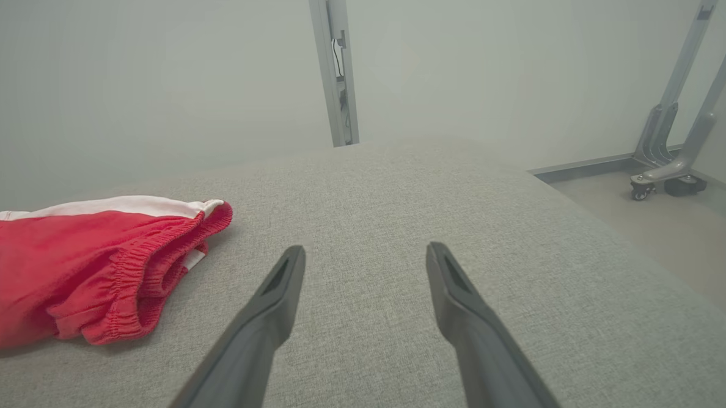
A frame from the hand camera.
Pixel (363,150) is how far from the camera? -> 0.457 m.
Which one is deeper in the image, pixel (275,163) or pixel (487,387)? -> Pixel (275,163).
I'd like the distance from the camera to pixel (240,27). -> 0.626 m.
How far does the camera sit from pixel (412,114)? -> 0.814 m.
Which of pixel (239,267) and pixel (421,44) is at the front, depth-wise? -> Pixel (239,267).
